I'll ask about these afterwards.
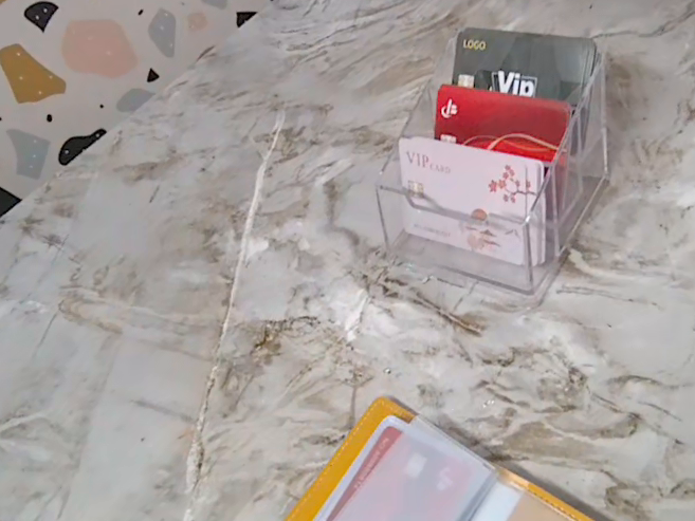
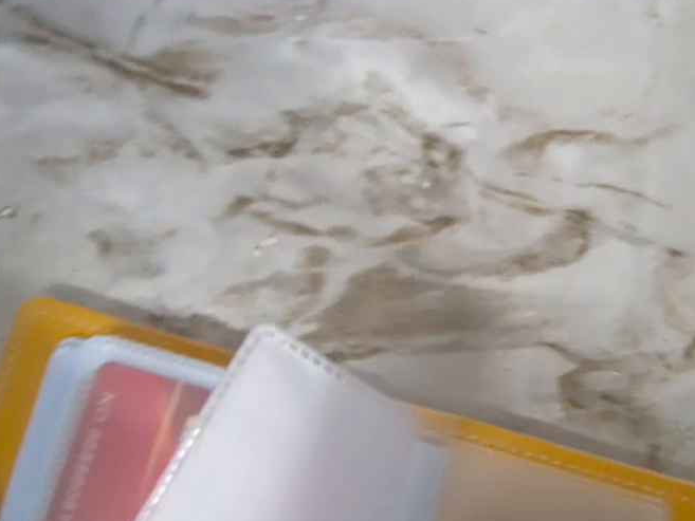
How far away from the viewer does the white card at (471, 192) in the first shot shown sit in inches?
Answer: 15.2
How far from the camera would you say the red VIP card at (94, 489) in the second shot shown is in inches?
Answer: 5.9
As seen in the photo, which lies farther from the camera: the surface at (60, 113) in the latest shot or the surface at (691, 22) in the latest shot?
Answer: surface at (60, 113) in the latest shot
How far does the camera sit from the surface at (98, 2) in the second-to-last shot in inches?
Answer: 28.1
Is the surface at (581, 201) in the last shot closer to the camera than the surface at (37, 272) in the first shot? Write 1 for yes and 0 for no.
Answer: 1
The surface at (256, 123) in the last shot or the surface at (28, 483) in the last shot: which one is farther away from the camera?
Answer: surface at (256, 123) in the last shot
